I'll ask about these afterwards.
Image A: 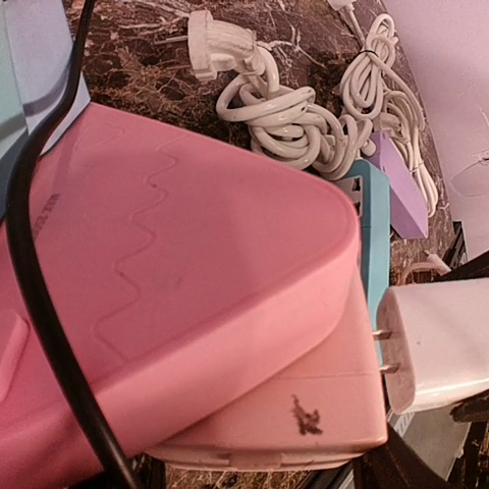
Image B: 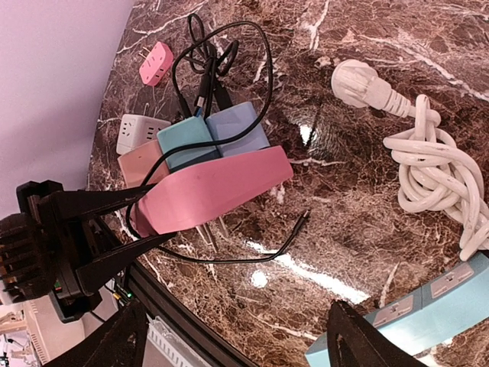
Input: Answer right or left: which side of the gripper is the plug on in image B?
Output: Left
